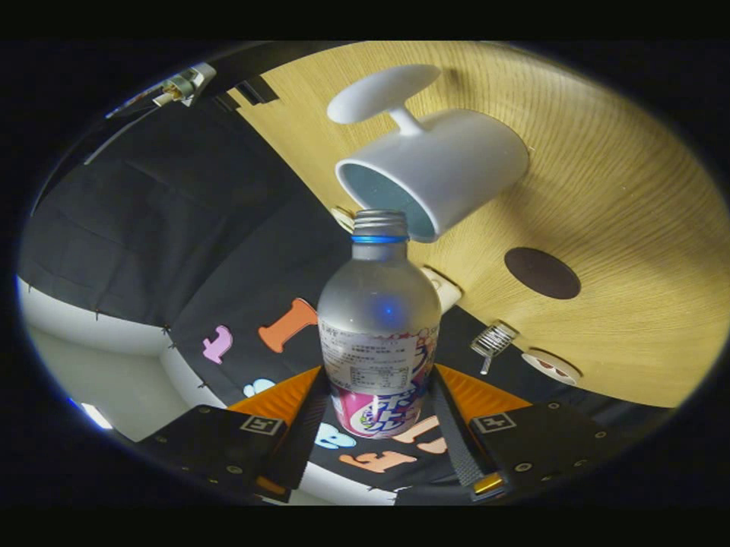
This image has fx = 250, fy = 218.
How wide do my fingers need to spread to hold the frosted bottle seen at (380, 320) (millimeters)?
Best guess: 57 millimeters.
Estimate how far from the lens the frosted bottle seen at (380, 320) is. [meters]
0.100 meters or so.
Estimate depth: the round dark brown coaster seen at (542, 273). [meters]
The depth is 0.190 meters.
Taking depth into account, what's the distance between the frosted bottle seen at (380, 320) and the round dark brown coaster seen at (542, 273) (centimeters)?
18.1 centimeters
